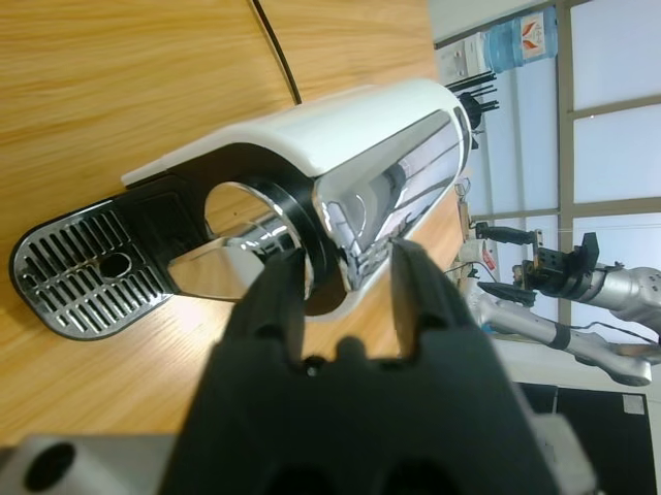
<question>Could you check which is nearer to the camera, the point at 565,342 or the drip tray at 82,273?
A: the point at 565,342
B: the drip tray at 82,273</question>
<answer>B</answer>
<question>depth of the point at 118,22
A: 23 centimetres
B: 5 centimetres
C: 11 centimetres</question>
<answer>A</answer>
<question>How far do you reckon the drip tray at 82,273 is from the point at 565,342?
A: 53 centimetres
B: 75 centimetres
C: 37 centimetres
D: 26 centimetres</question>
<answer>B</answer>
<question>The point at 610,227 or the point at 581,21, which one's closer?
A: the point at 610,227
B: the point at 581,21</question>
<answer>B</answer>
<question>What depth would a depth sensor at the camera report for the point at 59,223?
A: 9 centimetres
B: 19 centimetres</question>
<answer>B</answer>
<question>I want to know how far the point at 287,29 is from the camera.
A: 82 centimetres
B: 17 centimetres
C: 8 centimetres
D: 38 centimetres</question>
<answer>D</answer>
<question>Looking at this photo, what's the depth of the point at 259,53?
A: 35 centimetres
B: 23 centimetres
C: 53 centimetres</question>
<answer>A</answer>
